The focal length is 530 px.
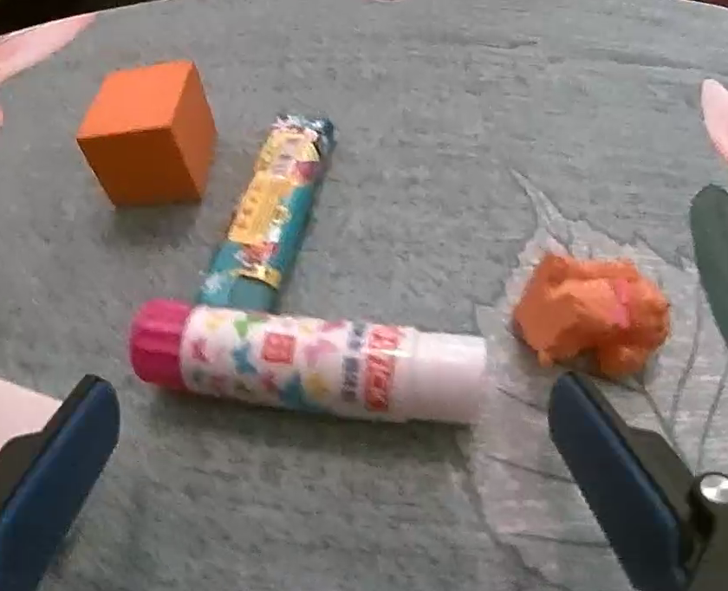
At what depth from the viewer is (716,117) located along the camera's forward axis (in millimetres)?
181

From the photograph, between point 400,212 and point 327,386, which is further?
point 400,212

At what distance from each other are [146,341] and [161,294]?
3.5 centimetres

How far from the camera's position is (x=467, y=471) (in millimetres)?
125

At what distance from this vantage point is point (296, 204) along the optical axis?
158mm

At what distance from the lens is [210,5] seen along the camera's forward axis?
0.244 meters

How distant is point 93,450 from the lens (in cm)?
9.6

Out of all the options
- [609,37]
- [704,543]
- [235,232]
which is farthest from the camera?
[609,37]

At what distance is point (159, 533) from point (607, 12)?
0.934 feet

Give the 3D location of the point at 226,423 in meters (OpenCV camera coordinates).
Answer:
(-0.035, 0.034, 0.134)

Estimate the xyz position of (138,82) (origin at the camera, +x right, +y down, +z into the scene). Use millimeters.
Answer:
(-75, -69, 156)

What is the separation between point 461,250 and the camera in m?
0.157

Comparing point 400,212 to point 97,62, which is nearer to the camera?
point 400,212

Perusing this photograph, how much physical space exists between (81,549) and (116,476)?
0.024 metres

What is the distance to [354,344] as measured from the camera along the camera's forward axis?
0.119 meters

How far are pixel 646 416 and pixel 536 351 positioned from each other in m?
0.037

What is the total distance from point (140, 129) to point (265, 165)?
4.2 centimetres

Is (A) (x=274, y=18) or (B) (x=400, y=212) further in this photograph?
(A) (x=274, y=18)

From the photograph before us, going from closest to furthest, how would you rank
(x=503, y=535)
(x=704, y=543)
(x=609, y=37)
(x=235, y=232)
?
(x=704, y=543), (x=503, y=535), (x=235, y=232), (x=609, y=37)

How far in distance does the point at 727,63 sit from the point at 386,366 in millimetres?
232

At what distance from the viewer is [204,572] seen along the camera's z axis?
0.115 m

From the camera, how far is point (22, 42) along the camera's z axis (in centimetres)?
25.3

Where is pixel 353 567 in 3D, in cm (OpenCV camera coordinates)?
(-0.2, 6.5, 11.5)
